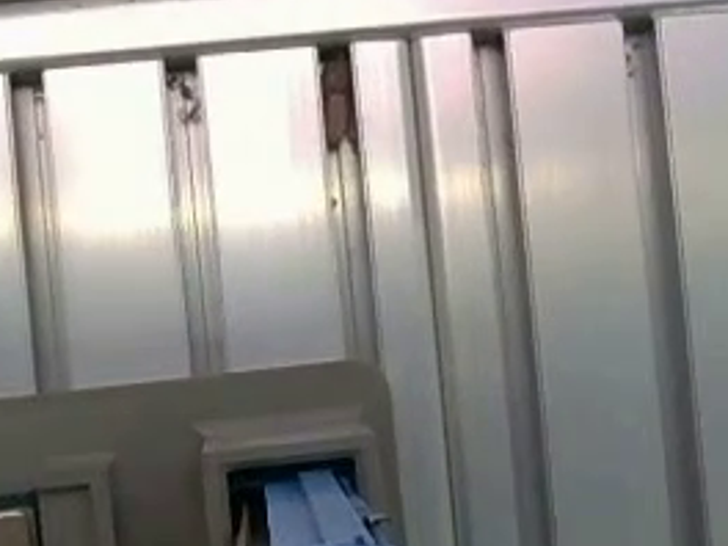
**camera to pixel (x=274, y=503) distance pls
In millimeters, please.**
~219 millimeters.

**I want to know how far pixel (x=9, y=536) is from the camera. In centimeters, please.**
~25.3 centimeters.

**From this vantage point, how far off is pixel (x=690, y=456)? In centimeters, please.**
~29.3 centimeters.

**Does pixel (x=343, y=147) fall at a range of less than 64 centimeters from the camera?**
Yes.

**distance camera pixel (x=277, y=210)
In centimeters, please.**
~28.3 centimeters.

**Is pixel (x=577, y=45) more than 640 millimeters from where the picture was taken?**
No.

